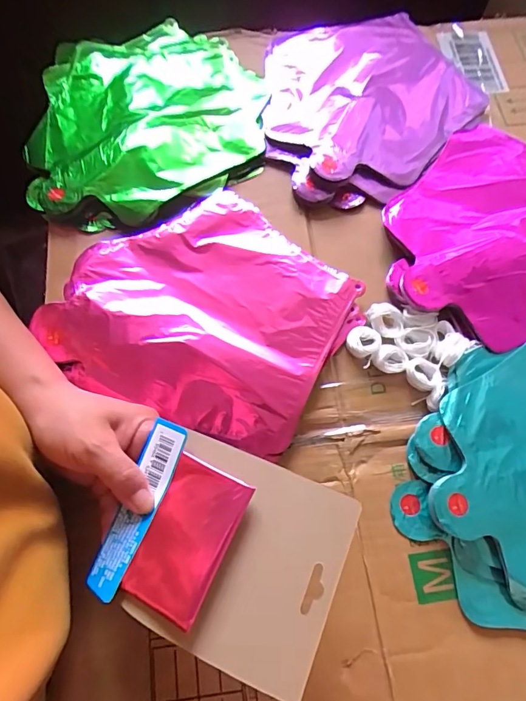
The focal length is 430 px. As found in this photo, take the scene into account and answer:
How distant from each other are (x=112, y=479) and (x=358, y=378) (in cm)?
20.9

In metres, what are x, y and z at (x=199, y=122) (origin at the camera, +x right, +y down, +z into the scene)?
(-0.066, -0.237, 0.442)

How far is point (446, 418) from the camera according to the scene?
1.099 ft

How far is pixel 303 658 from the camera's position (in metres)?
0.238

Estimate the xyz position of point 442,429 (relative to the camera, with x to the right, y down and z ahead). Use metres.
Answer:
(0.141, 0.062, 0.334)

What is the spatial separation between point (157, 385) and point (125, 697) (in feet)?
0.716

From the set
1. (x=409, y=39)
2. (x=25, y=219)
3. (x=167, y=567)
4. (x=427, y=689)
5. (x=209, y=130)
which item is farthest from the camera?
(x=25, y=219)

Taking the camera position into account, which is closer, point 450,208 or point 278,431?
point 278,431

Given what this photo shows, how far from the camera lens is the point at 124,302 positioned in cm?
36.7

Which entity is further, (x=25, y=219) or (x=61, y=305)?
(x=25, y=219)

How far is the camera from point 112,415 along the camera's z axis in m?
0.295

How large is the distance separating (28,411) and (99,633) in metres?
0.167

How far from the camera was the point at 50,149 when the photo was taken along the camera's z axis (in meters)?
0.436

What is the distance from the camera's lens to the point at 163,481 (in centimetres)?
28.3

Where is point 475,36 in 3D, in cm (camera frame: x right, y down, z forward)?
(26.1, -38.7, 52.4)

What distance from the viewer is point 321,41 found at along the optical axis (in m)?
0.501

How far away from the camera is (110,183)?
1.347 ft

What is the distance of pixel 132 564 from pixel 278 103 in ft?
1.486

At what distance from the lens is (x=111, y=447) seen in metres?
0.278

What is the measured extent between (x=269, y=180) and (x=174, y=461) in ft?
0.971

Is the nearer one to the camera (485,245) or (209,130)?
(485,245)

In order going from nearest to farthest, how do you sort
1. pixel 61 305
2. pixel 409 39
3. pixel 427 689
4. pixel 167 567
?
pixel 167 567, pixel 427 689, pixel 61 305, pixel 409 39

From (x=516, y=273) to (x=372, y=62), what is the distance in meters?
0.293
